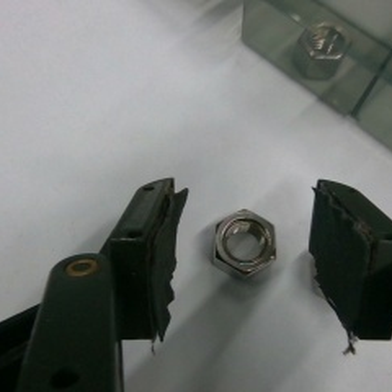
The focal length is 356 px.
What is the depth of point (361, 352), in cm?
11.9
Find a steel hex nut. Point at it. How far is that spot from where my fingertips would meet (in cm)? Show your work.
Where the fingertips would meet: pixel (242, 219), depth ≈ 11.4 cm
Steel hex nut: pixel (242, 242), depth ≈ 13.0 cm
Forward = object depth − fingertip depth = 13.0 − 11.4 = 1.6 cm
Right of the fingertips ≈ 0.1 cm
Down from the fingertips ≈ 0.9 cm
Straight-line distance = √(forward² + right² + down²) = √(1.6² + 0.1² + 0.9²) = 1.8 cm
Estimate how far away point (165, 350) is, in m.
0.118
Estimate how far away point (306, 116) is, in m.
0.152
